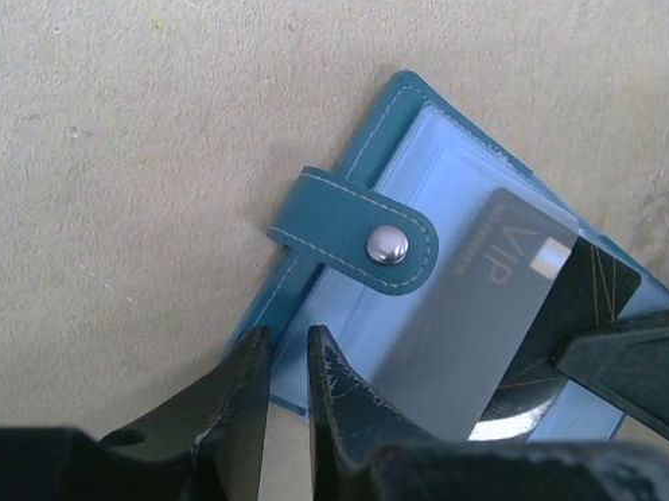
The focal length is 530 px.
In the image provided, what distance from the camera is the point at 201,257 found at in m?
0.144

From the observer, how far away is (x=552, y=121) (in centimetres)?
18.0

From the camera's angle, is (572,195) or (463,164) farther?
(572,195)

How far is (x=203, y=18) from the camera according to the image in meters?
0.133

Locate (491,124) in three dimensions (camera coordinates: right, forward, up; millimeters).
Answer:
(51, 171, 41)

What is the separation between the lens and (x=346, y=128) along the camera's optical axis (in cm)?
15.3

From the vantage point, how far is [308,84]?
0.481 ft

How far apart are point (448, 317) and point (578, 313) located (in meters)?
0.042

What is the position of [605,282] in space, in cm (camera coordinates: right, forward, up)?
(8.4, 16.5, -1.0)

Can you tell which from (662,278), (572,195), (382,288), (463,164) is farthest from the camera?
(662,278)

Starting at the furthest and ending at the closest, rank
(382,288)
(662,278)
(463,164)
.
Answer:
(662,278), (463,164), (382,288)

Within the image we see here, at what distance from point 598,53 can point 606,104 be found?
0.059ft

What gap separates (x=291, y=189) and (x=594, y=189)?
11.5cm

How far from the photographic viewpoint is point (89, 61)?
4.93 inches

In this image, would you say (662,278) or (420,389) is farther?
(662,278)

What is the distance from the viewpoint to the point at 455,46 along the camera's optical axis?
16.1 centimetres

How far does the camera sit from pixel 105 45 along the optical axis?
0.413ft

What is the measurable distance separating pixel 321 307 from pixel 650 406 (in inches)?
4.05

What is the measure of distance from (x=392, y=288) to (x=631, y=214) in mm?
127

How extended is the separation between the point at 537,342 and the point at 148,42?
0.142 metres

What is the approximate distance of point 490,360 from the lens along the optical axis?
0.164 metres

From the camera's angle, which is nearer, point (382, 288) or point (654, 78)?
point (382, 288)

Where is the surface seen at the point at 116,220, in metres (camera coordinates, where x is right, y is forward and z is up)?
(-0.057, 0.134, 0.008)
